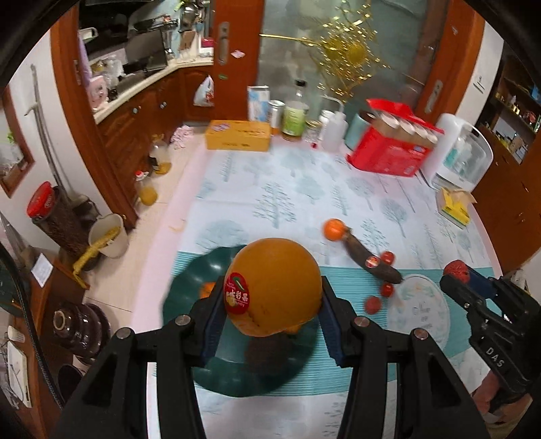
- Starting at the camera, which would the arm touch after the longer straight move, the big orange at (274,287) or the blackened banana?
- the blackened banana
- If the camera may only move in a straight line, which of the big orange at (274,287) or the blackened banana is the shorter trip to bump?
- the big orange
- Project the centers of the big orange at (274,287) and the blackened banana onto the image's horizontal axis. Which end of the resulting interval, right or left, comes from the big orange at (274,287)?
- left
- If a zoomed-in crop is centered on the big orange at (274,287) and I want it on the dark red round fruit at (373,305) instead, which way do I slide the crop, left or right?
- right
